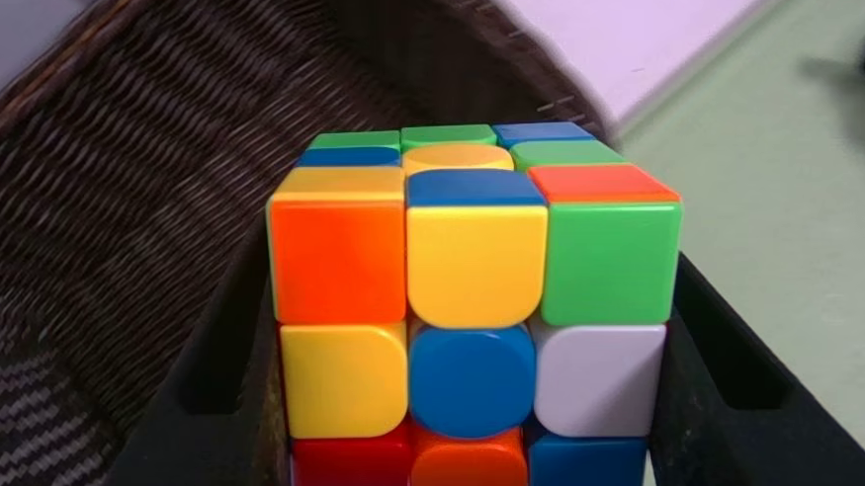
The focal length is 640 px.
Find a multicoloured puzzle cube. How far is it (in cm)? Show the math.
Position in the image: (473, 239)
Endpoints: (280, 330), (663, 323)
Apparent size = √((663 - 280)² + (330 - 323)²) = 383 px
Physical size ≈ 5.9 cm
Depth = focal length × physical size / apparent size = 640 × 5.9 / 383 = 9.9 cm
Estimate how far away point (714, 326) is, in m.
0.10
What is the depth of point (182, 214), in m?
0.34
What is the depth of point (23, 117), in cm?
25.0
